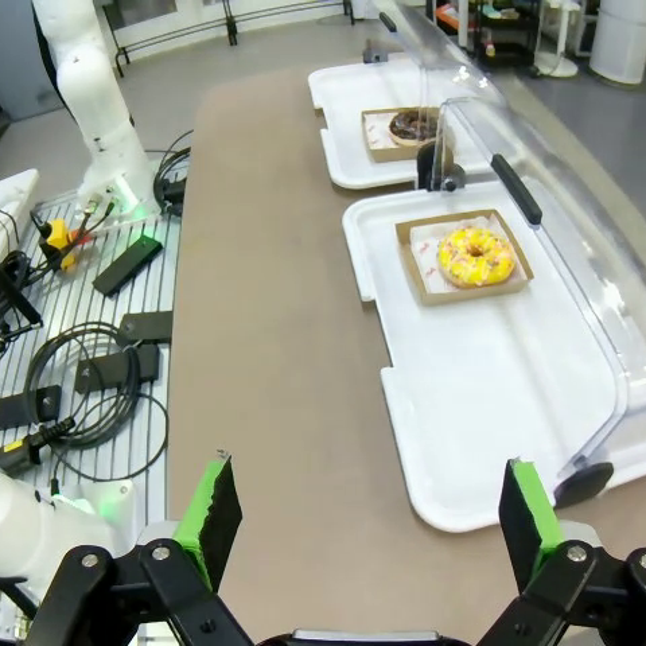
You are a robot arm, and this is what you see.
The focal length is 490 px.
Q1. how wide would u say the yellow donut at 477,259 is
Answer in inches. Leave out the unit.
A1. 3.7

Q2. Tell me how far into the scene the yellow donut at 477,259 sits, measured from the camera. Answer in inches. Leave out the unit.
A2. 22.6

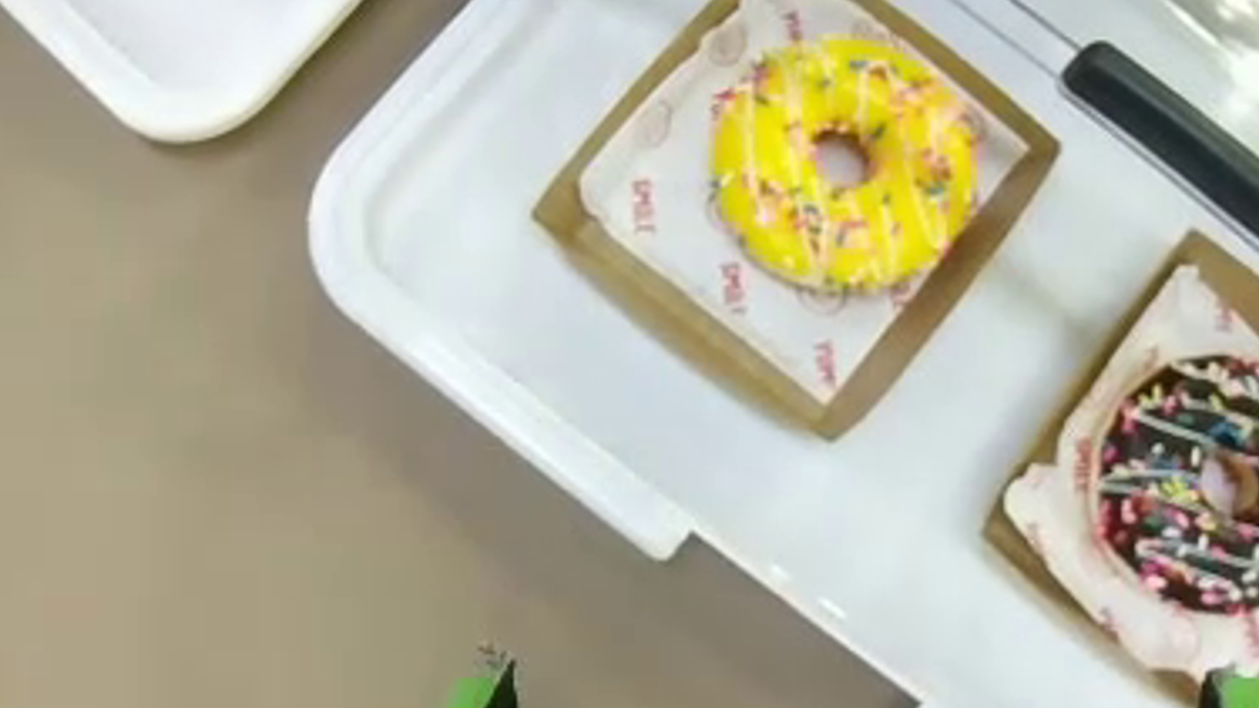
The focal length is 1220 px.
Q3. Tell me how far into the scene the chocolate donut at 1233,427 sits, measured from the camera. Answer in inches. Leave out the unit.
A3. 16.3

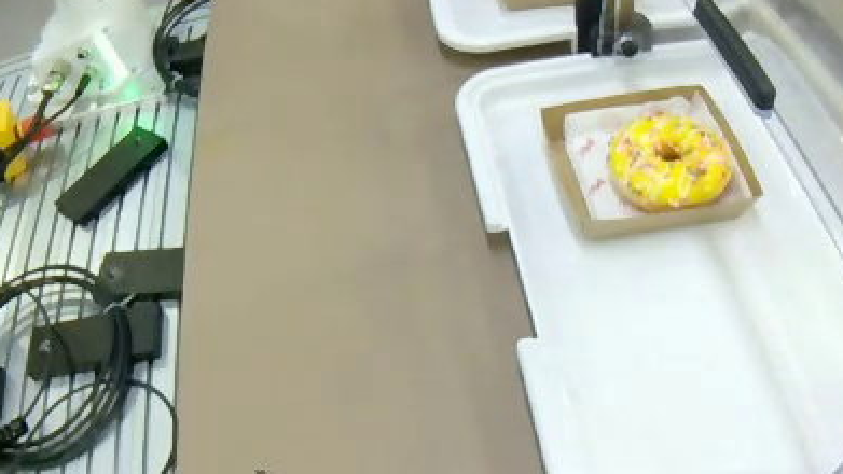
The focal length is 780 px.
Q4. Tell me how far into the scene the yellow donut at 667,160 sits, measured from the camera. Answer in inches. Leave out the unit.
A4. 23.2

